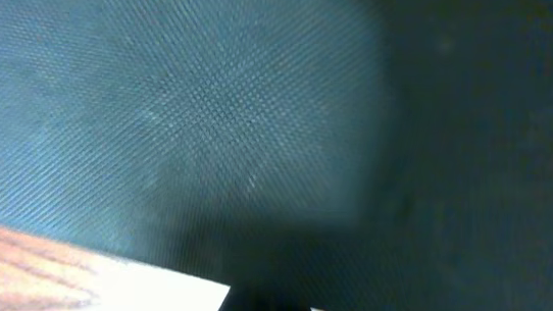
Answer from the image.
Where along the depth axis is the surface at (167, 298), counting from the camera?
A: 1475 mm B: 690 mm C: 151 mm D: 323 mm
=> C
Judge whether the surface at (213, 295) lies more than 75 mm away from the camera.
A: No B: Yes
=> B
is the camera less than 100 mm away from the surface at (123, 273)
A: No B: Yes
=> A
Guess how far the surface at (83, 257) is from the lens.
A: 295 mm B: 154 mm
=> B
How far into the scene is the surface at (43, 252), counting from the camera?
A: 683 mm B: 156 mm C: 326 mm
=> B
